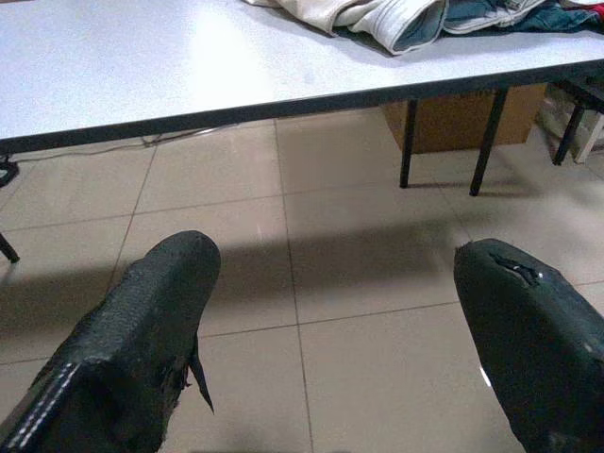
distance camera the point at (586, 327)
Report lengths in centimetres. 6.1
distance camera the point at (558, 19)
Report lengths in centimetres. 39.9
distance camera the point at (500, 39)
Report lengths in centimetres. 40.2
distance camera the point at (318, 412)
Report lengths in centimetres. 80.0
